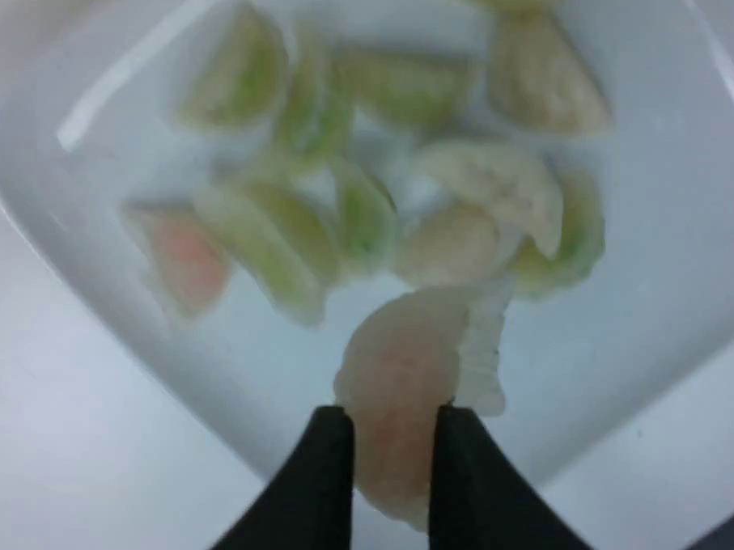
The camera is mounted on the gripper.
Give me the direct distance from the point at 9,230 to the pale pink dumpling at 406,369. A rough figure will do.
18 cm

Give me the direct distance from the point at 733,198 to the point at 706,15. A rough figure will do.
7 cm

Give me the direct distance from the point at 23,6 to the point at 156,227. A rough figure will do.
8 cm

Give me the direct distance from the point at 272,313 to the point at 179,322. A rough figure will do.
3 cm

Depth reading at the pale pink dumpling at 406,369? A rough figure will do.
12 cm

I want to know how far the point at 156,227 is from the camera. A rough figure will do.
24 cm

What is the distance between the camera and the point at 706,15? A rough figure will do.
27 cm

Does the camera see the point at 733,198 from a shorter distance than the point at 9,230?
no

